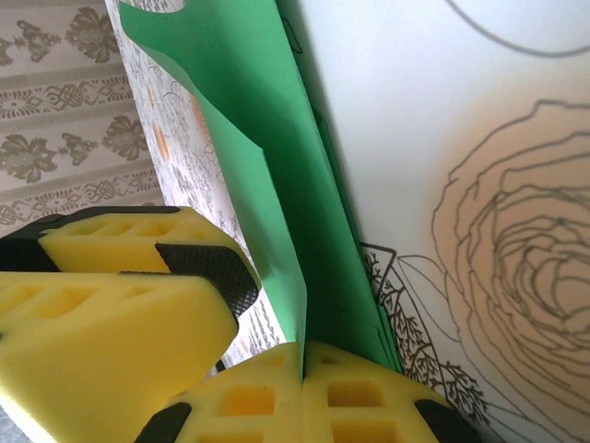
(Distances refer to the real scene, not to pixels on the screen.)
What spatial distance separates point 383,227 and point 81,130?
1.866 feet

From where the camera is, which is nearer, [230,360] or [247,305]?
[247,305]

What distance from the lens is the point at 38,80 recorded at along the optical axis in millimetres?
472

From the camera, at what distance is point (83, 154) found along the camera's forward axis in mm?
522

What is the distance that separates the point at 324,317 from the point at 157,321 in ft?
0.133

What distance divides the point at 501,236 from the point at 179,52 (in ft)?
0.337

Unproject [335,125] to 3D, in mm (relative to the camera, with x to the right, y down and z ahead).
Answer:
(7, -18, 67)

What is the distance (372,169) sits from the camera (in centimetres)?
6.1

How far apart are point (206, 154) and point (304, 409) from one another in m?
0.139

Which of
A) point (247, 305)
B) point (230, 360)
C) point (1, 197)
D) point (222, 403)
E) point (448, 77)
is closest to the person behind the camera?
point (448, 77)

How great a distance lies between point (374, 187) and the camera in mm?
62

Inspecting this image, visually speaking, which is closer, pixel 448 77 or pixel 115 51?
pixel 448 77

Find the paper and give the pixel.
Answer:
(277,185)

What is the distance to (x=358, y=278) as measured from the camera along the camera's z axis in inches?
2.87

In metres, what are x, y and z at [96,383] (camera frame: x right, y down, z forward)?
(-0.035, 0.028, 0.062)

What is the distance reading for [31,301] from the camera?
0.071m

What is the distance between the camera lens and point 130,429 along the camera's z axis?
0.066 metres

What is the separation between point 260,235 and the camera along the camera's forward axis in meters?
0.100
